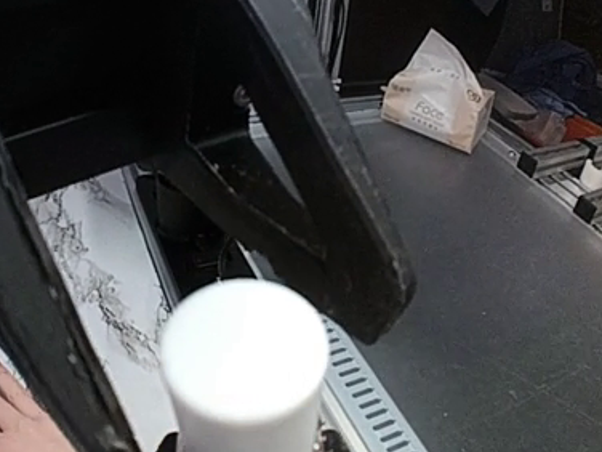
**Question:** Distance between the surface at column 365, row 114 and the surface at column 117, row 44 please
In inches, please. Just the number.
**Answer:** 27.2

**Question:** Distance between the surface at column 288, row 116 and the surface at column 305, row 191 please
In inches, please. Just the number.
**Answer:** 0.5

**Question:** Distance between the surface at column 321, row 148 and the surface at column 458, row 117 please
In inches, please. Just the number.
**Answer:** 26.4

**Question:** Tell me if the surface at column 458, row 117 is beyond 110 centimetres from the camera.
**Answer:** No.

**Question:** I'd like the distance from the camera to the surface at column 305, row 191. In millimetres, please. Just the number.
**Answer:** 81

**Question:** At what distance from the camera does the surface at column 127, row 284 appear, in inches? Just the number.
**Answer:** 17.7

